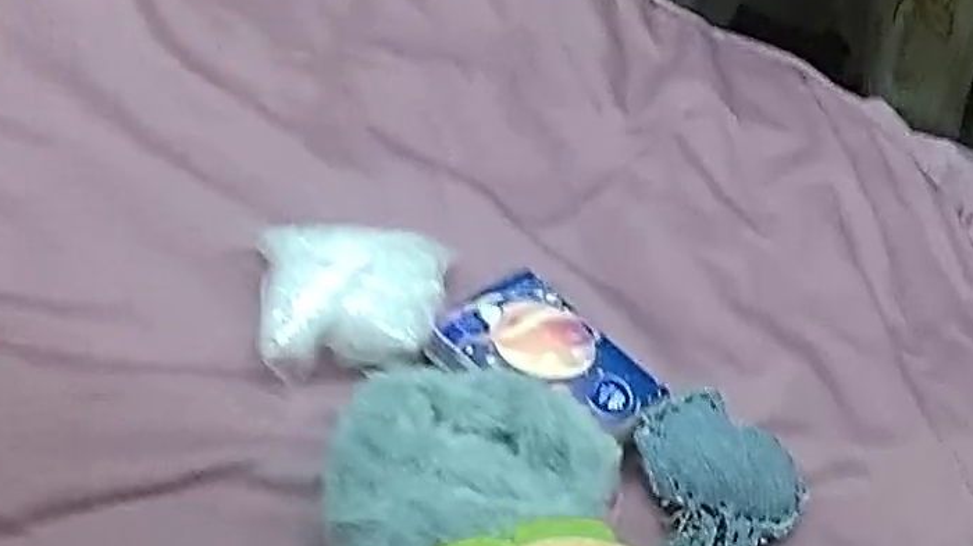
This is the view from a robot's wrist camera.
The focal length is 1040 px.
> In this photo, would you say the grey fluffy plush is down or up from the white crinkled bag at column 342, row 299?
down
> Is the 10 cm opening of the gripper wide enough for the white crinkled bag at column 342, row 299? True or false?
true
